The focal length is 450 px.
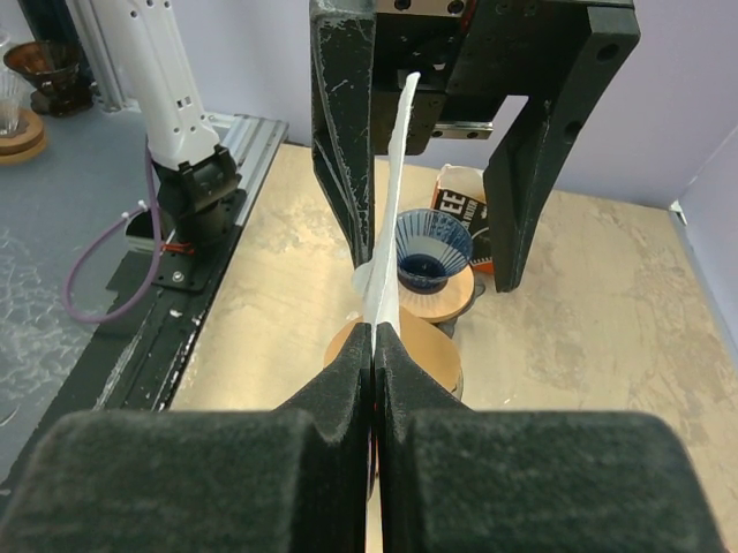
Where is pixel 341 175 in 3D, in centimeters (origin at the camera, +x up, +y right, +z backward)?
(4.5, -1.5, -19.0)

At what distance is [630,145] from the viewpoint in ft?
2.528

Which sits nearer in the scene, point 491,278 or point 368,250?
point 368,250

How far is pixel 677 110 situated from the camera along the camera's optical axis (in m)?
0.715

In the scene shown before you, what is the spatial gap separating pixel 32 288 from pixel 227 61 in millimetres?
462

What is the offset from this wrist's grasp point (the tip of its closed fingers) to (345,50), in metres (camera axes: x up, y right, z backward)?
(0.096, -0.010, -0.006)

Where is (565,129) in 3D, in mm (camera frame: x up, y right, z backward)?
(64, 79, -188)

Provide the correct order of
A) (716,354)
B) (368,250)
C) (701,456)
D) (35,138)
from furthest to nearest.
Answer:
(35,138)
(716,354)
(701,456)
(368,250)

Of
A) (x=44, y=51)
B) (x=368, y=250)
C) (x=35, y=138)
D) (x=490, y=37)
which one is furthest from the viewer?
(x=44, y=51)

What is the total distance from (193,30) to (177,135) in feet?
1.178

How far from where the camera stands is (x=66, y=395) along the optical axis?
18.65 inches

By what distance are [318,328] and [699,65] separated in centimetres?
67.5

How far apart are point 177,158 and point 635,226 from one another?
0.721 m

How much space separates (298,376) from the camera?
0.529m

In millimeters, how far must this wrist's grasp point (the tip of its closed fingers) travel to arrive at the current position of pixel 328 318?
438

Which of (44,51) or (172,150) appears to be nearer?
(172,150)

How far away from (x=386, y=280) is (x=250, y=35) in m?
0.707

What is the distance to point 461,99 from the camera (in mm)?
228

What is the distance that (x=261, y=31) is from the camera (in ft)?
2.314

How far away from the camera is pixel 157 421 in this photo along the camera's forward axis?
3.4 cm

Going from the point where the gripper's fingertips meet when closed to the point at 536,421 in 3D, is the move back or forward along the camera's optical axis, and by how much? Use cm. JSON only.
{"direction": "back", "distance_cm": 11.6}

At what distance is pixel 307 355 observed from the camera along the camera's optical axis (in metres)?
0.546

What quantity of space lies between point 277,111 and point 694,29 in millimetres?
653

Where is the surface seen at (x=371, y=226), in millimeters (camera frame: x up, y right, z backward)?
(25, -2, -199)

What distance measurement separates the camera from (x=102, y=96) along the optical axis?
78.1 centimetres

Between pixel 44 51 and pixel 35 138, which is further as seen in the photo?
pixel 44 51

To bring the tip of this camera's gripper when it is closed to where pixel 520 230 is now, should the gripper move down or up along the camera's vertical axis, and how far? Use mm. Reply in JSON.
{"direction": "up", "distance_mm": 40}
